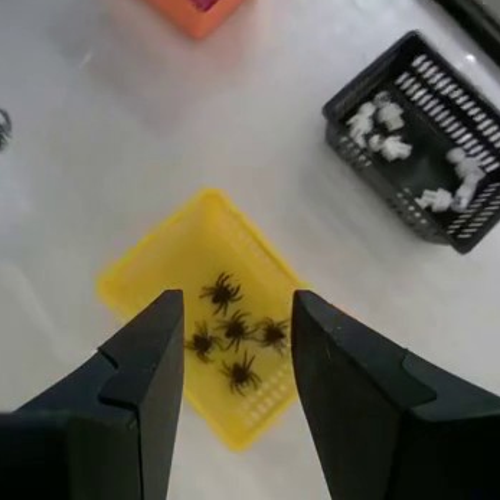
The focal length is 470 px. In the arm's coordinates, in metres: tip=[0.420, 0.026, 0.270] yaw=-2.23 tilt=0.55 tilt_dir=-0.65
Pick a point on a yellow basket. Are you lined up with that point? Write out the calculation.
Yellow basket: at (219, 327)
Going straight down, the gripper lands at: (217, 328)
Error right in the picture ≈ 0.001 m
Error up in the picture ≈ 0.000 m
Picture right, in the arm's axes = (cos(yaw), sin(yaw)) = (cos(-2.23), sin(-2.23)) = (-0.612, -0.790)
Picture up, in the arm's axes = (-sin(yaw), cos(yaw)) = (0.790, -0.612)
Move = error right * picture right + error up * picture up = 0.001 * (-0.612, -0.790) + 0.000 * (0.790, -0.612) = (-0.001, -0.001) m
Target = tip + move = (0.420, 0.026) + (-0.001, -0.001) = (0.419, 0.025) m
Distance to move = sqrt((-0.001)^2 + (-0.001)^2) = 0.001 m
Lined up (within 0.02 m)? 0.001 < 0.02, so yes
